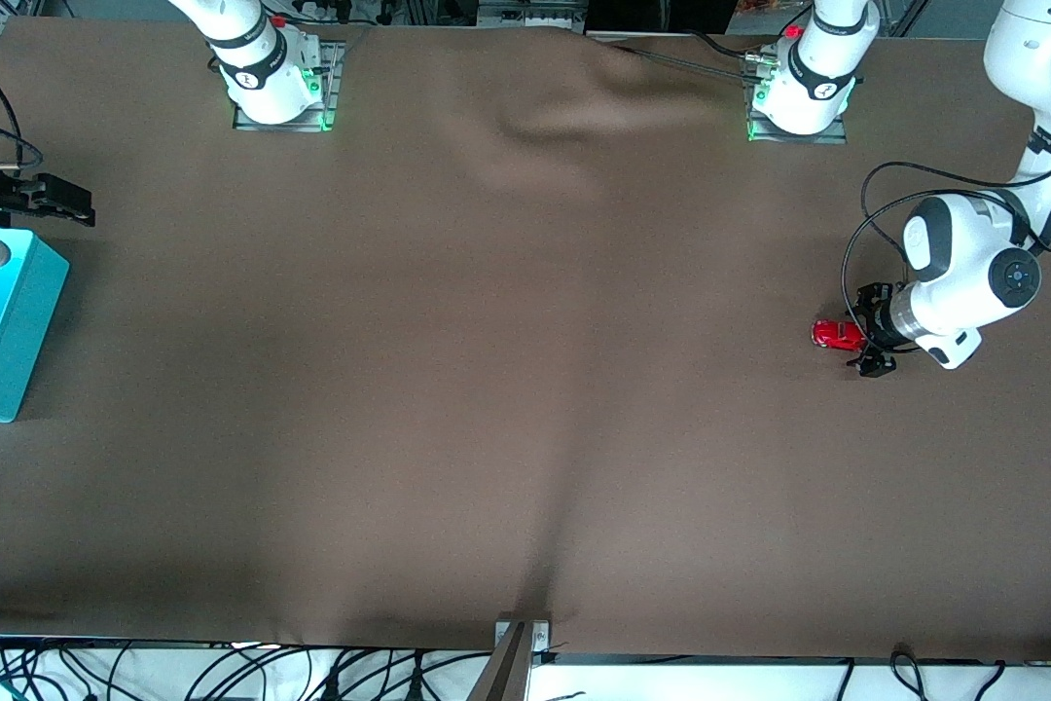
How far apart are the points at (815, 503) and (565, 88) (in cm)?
89.0
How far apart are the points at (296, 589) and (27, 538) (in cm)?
44.3
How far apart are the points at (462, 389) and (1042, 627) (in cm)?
97.2
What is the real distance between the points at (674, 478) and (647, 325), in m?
0.27
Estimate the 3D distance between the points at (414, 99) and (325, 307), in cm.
46.3
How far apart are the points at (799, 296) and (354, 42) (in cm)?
102.0
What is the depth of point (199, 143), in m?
1.24
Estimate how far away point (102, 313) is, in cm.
113.0
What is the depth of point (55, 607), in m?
0.97
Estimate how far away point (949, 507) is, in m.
1.02
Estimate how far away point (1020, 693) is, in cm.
94.8
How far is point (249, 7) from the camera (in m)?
1.05
